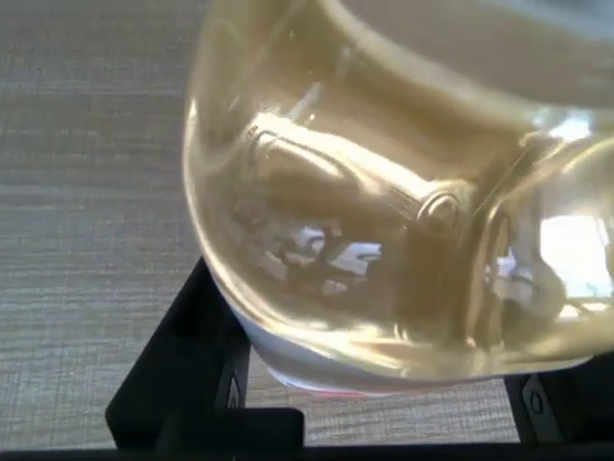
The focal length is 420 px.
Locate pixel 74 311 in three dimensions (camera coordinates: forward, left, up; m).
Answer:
(0.157, 0.087, -0.030)

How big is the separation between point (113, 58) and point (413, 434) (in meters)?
0.216

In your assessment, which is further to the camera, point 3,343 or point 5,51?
point 5,51

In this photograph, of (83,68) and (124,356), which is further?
(83,68)

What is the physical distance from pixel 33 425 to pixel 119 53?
0.546 feet

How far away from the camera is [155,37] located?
0.211m

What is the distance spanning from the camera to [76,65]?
0.660 feet

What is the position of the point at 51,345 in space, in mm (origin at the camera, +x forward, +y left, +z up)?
(153, 93, -42)

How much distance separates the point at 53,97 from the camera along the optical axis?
0.635ft

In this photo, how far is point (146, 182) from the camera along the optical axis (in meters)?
0.180

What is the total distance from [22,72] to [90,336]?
0.133m

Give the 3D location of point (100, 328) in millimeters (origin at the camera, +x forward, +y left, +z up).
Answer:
(156, 77, -36)

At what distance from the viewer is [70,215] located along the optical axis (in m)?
0.172

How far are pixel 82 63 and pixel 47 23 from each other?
0.033 metres

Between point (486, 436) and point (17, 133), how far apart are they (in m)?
0.233

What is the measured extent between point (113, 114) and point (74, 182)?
0.121 ft

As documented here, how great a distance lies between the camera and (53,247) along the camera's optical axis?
0.166 m

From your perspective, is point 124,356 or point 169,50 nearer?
point 124,356

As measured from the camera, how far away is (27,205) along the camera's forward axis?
0.172m

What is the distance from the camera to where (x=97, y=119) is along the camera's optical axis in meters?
0.190

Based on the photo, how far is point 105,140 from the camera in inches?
7.33
